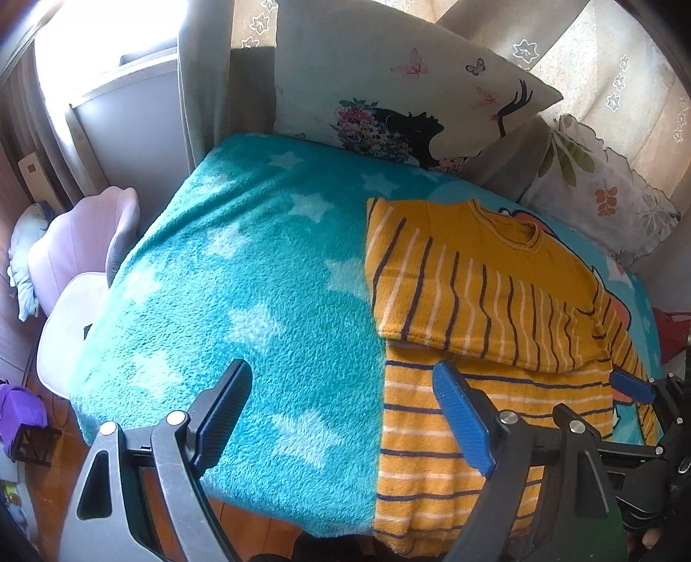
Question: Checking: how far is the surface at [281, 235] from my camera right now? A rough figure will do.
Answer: 30 centimetres

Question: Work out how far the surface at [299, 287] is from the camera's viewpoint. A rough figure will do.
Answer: 27 centimetres

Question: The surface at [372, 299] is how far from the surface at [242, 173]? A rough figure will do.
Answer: 26 centimetres

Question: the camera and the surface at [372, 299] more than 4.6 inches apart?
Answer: yes

